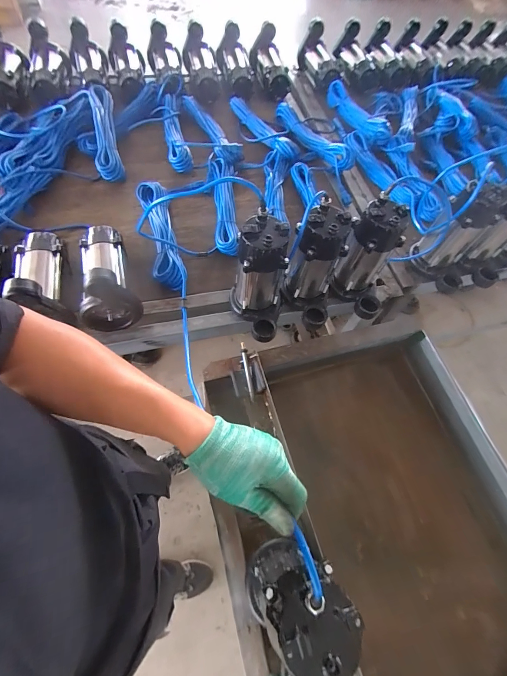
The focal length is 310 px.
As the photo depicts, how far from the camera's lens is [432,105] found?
112.8cm

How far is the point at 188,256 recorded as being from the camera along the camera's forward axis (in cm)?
78.4

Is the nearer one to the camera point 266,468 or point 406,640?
point 266,468

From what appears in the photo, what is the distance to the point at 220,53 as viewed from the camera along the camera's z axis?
108.9cm

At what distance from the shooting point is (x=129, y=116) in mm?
945

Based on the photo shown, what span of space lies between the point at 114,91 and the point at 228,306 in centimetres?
97.2

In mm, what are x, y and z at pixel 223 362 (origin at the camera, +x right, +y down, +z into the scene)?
(-64, 53, 672)

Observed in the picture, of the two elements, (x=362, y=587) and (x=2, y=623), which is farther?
(x=362, y=587)

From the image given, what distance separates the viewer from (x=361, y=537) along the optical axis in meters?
0.71

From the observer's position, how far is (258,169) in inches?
36.43

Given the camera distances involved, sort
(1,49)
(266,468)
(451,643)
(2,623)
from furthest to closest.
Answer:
(1,49) → (451,643) → (266,468) → (2,623)

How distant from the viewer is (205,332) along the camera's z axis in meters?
0.72

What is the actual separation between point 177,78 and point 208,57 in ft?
0.84

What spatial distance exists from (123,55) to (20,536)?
1375mm

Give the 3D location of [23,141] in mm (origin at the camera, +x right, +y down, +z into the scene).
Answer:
(-653, -558, 881)

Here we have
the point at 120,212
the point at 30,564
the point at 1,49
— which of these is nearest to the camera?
the point at 30,564

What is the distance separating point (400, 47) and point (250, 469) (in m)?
1.66

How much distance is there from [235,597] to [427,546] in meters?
0.44

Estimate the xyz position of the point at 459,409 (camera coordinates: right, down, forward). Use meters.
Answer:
(0.459, 0.159, 0.693)

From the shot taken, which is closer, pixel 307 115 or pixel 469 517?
pixel 469 517

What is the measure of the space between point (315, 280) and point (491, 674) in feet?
2.64

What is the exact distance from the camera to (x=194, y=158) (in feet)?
2.94

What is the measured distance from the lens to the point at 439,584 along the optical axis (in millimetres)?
643
